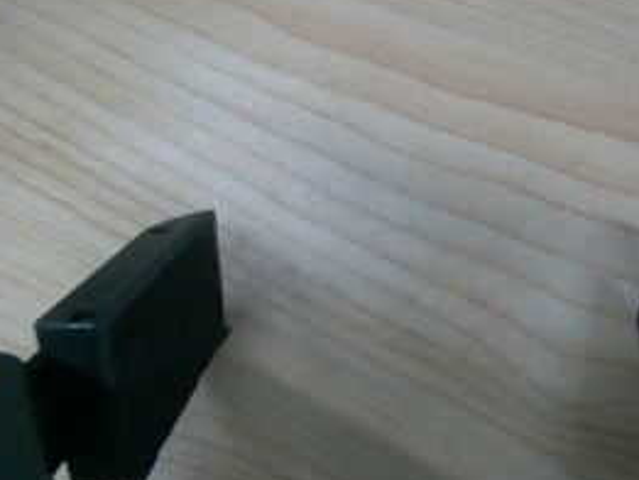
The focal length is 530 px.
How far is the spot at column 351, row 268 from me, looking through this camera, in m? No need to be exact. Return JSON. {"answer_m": 0.11}
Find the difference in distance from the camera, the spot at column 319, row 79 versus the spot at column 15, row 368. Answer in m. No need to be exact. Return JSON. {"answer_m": 0.07}
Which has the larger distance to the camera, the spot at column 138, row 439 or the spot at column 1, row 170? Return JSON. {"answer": "spot at column 1, row 170"}
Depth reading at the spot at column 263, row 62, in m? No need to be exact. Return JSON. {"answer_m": 0.13}
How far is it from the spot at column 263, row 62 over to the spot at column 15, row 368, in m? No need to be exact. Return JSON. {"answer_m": 0.09}
